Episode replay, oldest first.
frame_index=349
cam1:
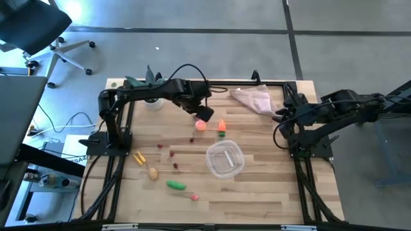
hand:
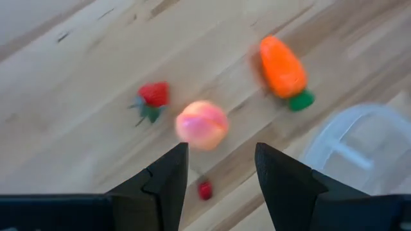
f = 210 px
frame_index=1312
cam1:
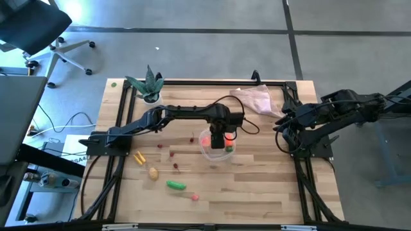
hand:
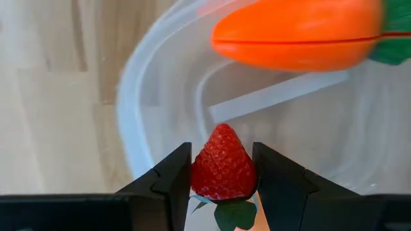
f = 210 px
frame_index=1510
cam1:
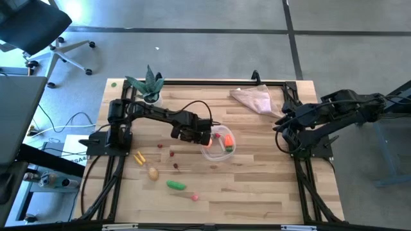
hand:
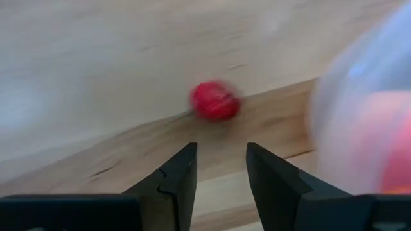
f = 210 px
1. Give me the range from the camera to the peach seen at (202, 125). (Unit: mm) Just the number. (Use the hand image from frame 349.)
202
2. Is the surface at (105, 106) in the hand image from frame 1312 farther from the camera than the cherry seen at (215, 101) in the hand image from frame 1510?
Yep
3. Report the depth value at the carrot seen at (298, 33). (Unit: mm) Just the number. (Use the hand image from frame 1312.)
85
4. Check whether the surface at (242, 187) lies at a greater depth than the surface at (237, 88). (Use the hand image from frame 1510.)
Yep
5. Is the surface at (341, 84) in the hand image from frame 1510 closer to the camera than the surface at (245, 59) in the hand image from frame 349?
Yep
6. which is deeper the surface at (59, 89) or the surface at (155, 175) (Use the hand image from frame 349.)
surface at (59, 89)
